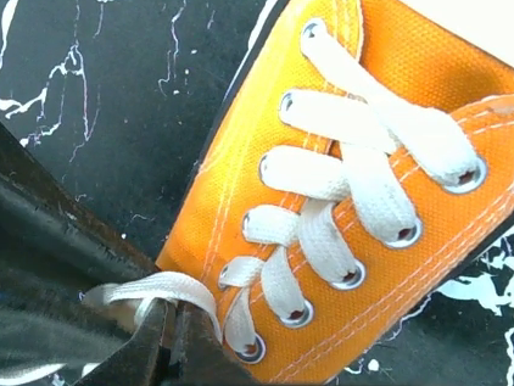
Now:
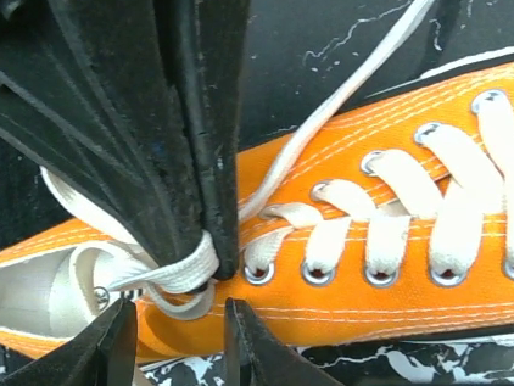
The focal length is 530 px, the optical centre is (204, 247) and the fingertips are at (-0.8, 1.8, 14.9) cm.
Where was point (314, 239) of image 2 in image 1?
[268, 289]
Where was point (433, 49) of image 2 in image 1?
out of view
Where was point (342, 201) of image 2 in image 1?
[267, 232]
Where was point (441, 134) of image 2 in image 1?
[298, 102]
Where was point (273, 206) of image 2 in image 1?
[222, 271]
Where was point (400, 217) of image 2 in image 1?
[321, 213]
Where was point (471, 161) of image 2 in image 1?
[339, 115]
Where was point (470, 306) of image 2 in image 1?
[451, 241]
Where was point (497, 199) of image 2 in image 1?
[386, 137]
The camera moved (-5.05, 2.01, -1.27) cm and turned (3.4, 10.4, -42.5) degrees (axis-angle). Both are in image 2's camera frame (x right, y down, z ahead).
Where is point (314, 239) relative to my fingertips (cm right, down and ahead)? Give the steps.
In image 1: (268, 289)
Lens distortion: small
Corrected for the turn = (268, 289) rotated by (-3.4, -10.4, 42.5) degrees = (123, 316)
Disparity in x = 123 − 314 = -191 px
Pixels from centre = 123 − 204 = -81 px
Depth = (focal length × move right − pixels from centre × move ahead) ÷ disparity = (530 × (-5.05) − (-81) × (-1.27)) ÷ (-191) = (-2676.5 − 102.87) ÷ (-191) = -2779.37 ÷ (-191) = 14.6 cm
Right of the camera = (x − centre x) × depth ÷ focal length = (314 − 204) × 14.6 ÷ 530 = 3.0 cm
Down from the camera = (y − centre y) × depth ÷ focal length = (239 − 247) × 14.6 ÷ 530 = -0.2 cm
Offset = (right, down, depth) − fingertips = (3.0, -0.2, 14.6) − (-0.8, 1.8, 14.9) = (3.8, -2.0, -0.3) cm
Between the fingers? maybe
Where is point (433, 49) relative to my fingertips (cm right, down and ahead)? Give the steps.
In image 1: out of view, so can't triangulate
Depth by eye ≈ 19.4 cm
Right of the camera = (x − centre x) × depth ÷ focal length = (433 − 204) × 19.4 ÷ 530 = 8.4 cm
Down from the camera = (y − centre y) × depth ÷ focal length = (49 − 247) × 19.4 ÷ 530 = -7.2 cm
Offset = (right, down, depth) − fingertips = (8.4, -7.2, 19.4) − (-0.8, 1.8, 14.9) = (9.2, -9.0, 4.5) cm
Between the fingers? no
